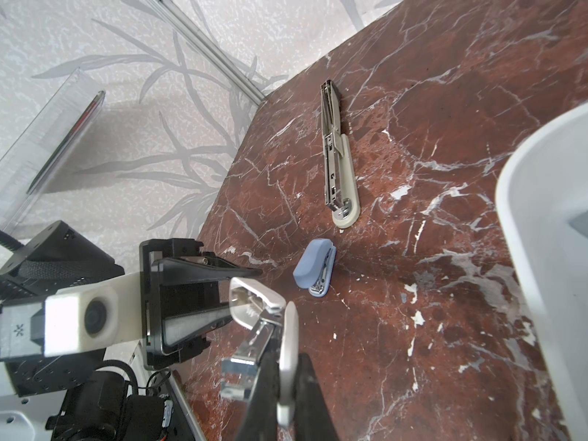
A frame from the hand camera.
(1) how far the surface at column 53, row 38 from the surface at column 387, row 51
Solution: 70.5 centimetres
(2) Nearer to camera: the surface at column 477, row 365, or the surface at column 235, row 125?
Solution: the surface at column 477, row 365
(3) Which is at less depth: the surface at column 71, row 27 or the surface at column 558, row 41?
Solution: the surface at column 558, row 41
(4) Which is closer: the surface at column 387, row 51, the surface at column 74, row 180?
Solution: the surface at column 387, row 51
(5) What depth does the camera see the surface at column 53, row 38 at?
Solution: 52.9 centimetres
